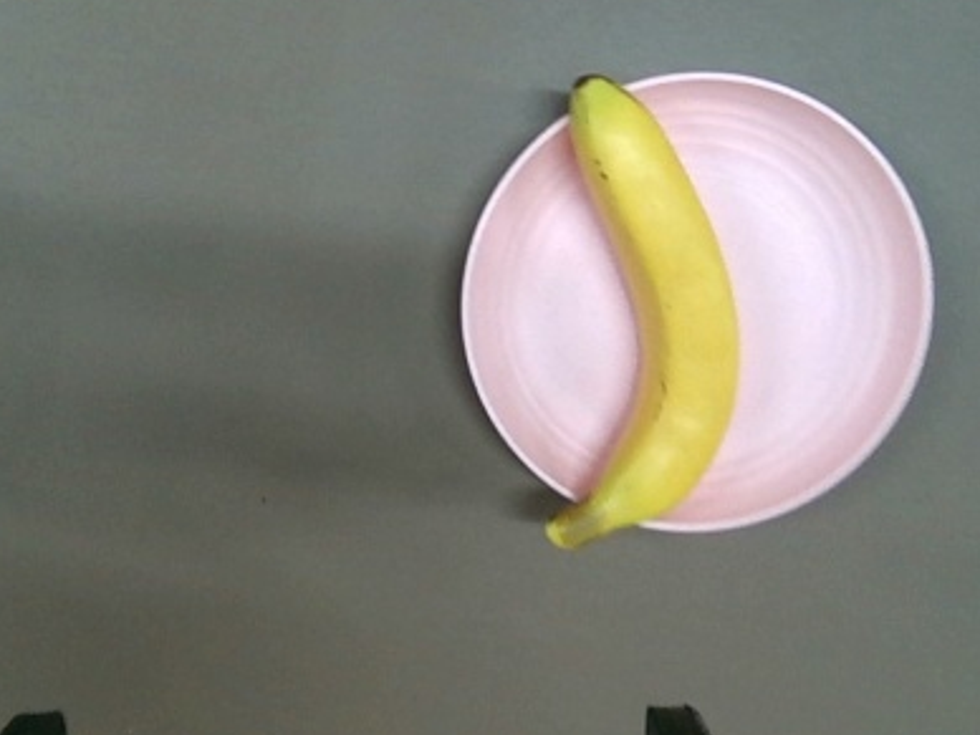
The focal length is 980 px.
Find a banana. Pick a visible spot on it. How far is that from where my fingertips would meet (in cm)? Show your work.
Where the fingertips would meet: at (359, 726), depth: about 16.4 cm
Banana: at (655, 221), depth: about 38.0 cm
Forward = object depth - fingertip depth = 38.0 - 16.4 = 21.6 cm
Right of the fingertips: about 10.1 cm
Down from the fingertips: about -11.8 cm
Total distance = sqrt(forward^2 + right^2 + down^2) = sqrt(21.6^2 + 10.1^2 + (-11.8)^2) = 26.6 cm
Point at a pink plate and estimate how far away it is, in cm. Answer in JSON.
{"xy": [817, 226], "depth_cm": 41.2}
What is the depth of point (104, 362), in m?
0.471
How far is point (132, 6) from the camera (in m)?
0.440
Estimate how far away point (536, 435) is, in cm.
43.8
